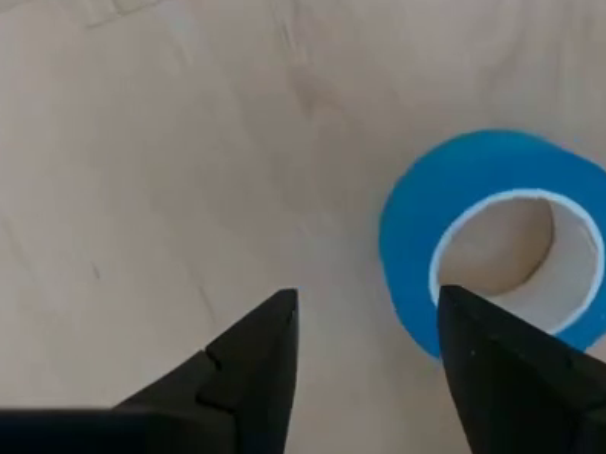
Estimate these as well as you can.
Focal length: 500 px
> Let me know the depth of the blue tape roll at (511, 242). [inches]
~5.6 inches.
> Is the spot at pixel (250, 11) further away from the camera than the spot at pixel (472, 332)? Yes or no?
Yes.
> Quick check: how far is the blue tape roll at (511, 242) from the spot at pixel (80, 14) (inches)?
~5.2 inches.
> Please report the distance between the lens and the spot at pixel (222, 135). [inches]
~5.3 inches.
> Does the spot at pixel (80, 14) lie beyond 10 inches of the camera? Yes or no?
No.
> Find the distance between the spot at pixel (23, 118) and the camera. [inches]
~5.4 inches.
